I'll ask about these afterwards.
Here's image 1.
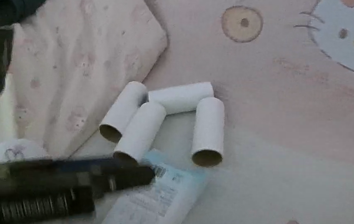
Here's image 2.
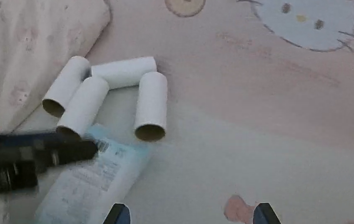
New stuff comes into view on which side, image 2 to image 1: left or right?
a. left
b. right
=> a
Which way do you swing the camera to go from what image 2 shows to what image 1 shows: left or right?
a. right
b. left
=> b
